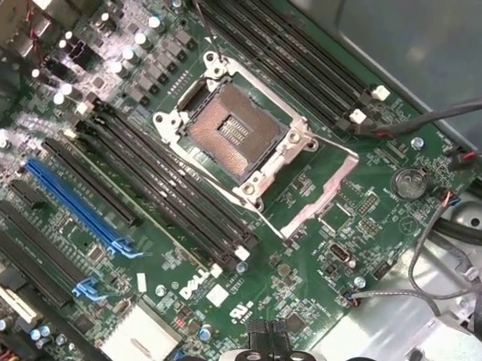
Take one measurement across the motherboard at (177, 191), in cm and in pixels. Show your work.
True size ~ 30.5 cm
Edge pixels: (36, 346), (323, 32)
Apparent size = sqrt((323 - 36)**2 + (346 - 32)**2) = 425 px
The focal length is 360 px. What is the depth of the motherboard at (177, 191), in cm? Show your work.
Distance = focal length * true size / apparent size = 360 * 30.5 / 425 = 25.8 cm
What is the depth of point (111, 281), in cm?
26.5
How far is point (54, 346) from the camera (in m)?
0.273
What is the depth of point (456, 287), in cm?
25.6
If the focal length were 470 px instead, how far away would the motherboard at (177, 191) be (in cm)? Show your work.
Distance = focal length * true size / apparent size = 470 * 30.5 / 425 = 33.7 cm
